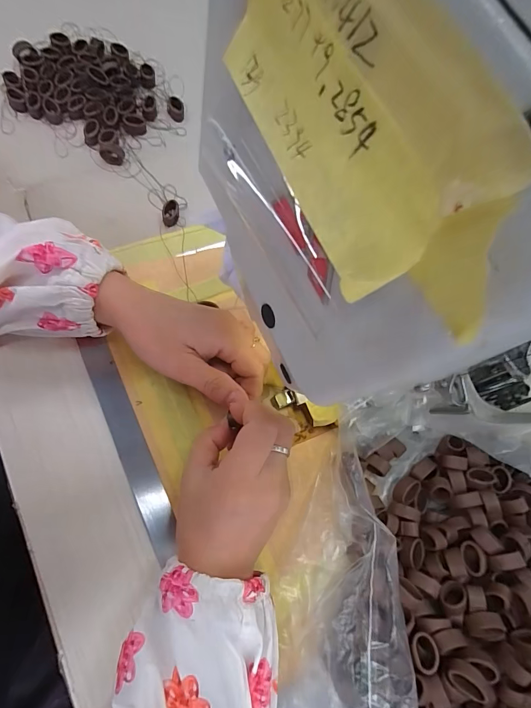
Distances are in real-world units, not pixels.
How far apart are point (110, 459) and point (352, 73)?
0.255 metres

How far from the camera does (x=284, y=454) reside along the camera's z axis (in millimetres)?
203

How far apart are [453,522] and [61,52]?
0.543m

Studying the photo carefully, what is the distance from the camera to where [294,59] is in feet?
0.298

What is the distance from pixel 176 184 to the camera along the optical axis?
0.347 m

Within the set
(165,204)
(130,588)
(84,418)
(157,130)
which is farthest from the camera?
(157,130)

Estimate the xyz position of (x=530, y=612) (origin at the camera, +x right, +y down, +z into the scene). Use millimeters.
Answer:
(160, 163, 222)

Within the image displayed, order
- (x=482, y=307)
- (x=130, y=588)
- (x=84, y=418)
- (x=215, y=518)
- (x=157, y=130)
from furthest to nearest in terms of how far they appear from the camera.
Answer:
1. (x=157, y=130)
2. (x=84, y=418)
3. (x=130, y=588)
4. (x=215, y=518)
5. (x=482, y=307)

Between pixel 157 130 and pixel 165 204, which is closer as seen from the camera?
pixel 165 204

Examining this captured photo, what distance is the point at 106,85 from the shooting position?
0.363 meters

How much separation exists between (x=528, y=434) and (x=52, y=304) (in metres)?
0.289

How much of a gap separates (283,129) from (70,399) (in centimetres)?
24.1

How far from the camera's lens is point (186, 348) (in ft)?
0.750

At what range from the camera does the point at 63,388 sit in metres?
0.256

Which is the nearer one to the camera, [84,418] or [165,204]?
[84,418]

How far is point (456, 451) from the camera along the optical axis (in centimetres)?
28.8

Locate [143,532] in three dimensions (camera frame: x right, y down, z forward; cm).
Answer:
(-9.1, 13.3, 23.2)

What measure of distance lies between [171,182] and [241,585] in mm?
342

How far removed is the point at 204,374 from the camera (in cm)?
22.9

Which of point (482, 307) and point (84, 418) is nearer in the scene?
point (482, 307)

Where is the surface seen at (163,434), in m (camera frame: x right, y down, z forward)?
(-0.080, 0.064, 0.254)

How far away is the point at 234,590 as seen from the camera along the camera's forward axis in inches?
7.12

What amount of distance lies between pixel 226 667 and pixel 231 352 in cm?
18.1
